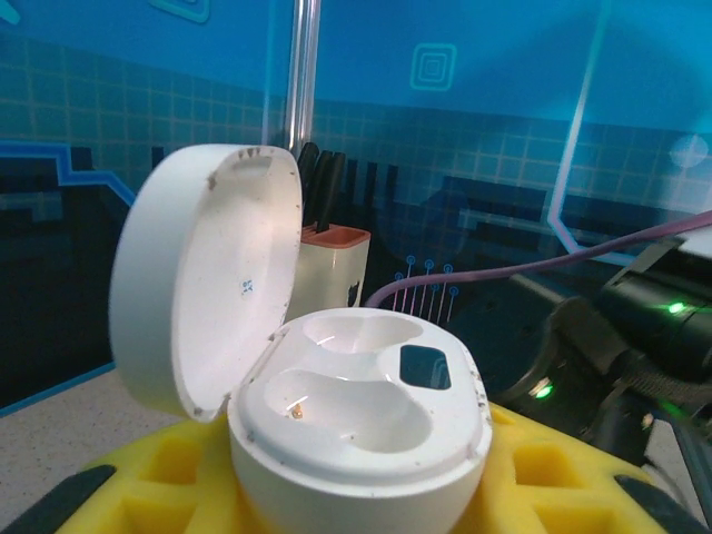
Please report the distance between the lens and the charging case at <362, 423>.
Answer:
Approx. 2.3 inches.
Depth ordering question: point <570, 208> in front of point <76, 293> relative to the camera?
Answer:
No.
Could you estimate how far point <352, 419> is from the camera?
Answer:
Approx. 2.3 inches.
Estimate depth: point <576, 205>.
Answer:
Approx. 27.0 inches.
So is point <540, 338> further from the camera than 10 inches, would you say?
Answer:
No.
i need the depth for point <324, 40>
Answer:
Approx. 32.3 inches.
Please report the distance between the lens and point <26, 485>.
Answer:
Approx. 15.5 inches.
